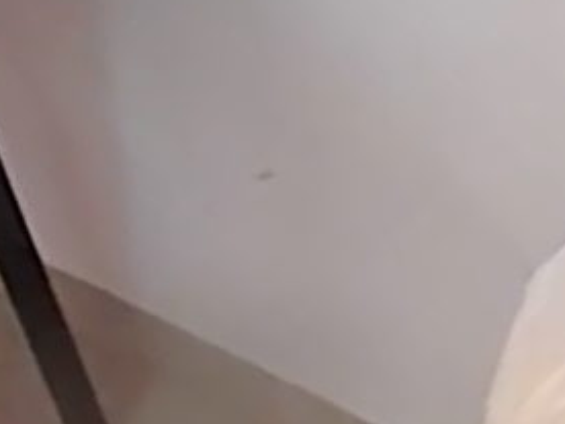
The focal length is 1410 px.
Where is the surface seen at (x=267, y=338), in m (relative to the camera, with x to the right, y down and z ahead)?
(-0.015, 0.134, 1.522)

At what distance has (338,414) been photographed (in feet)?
4.900

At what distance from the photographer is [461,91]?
1.409m

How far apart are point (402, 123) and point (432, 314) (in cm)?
21.5

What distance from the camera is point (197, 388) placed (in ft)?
5.158

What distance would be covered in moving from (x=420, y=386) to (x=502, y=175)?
0.248 m

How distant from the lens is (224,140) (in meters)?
1.415

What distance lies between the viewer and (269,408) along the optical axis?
152.8cm

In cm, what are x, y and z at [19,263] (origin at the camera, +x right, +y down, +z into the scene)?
(-26.5, 5.1, 150.9)

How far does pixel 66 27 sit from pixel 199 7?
11.9 centimetres

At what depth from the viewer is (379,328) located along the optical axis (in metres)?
1.507

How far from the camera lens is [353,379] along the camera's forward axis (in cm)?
152.2

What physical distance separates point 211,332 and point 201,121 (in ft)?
0.819

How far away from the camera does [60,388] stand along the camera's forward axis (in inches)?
58.86

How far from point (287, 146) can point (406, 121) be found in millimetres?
121

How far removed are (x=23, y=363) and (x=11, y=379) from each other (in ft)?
0.076

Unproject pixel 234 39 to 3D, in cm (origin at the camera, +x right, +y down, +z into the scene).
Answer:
(-4.4, -16.3, 135.1)

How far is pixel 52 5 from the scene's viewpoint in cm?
127.4
